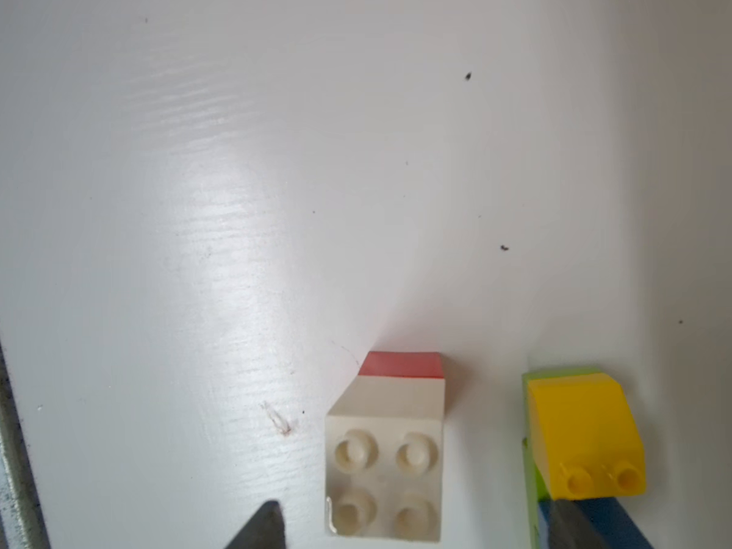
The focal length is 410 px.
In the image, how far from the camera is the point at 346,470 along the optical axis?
0.11 m

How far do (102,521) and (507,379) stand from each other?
191mm

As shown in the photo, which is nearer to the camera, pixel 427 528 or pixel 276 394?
pixel 427 528

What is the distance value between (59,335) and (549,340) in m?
0.21

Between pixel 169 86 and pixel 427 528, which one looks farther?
pixel 169 86

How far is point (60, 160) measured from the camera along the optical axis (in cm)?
18.7

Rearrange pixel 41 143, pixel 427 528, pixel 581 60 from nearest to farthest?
pixel 427 528 → pixel 581 60 → pixel 41 143

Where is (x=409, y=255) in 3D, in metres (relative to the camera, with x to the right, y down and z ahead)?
(0.020, -0.007, 0.174)

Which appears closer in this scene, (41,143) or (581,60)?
(581,60)

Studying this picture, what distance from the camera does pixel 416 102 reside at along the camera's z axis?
0.563 feet

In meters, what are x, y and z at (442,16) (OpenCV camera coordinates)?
(0.032, -0.097, 0.170)

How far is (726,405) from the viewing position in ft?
0.54

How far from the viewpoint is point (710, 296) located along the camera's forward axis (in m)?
0.16

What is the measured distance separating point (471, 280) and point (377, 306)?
42 millimetres

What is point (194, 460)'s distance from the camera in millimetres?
187

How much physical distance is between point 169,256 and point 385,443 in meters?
0.13

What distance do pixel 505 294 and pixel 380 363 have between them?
0.06m

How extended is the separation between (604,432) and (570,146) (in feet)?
0.35

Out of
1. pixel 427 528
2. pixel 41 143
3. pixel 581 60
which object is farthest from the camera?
pixel 41 143

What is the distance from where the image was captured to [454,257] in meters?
0.17

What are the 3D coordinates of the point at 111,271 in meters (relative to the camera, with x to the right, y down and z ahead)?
(-0.107, 0.000, 0.187)

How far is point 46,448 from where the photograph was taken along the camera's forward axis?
0.634ft

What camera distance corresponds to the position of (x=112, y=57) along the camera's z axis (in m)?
0.18
